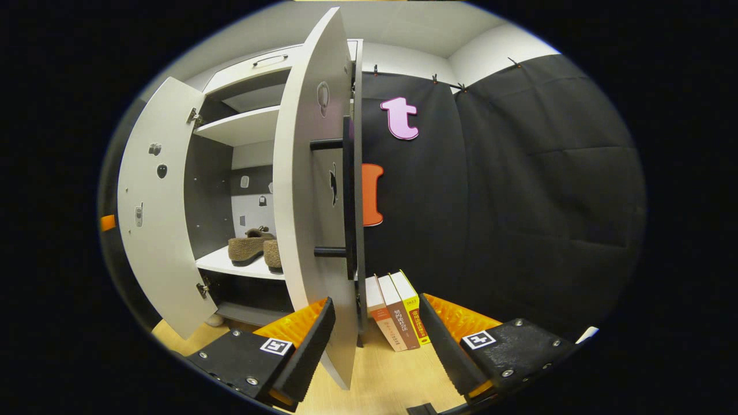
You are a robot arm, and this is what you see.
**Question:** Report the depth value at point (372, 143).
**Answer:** 84.2 centimetres

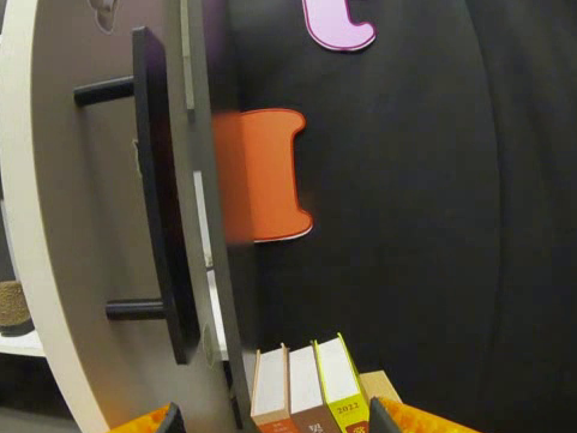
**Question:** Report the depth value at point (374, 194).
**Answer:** 85.4 centimetres

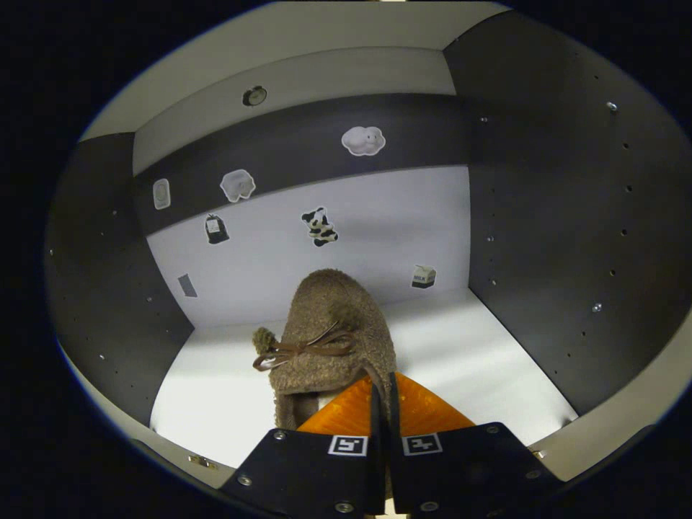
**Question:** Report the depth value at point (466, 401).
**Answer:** 15.7 centimetres

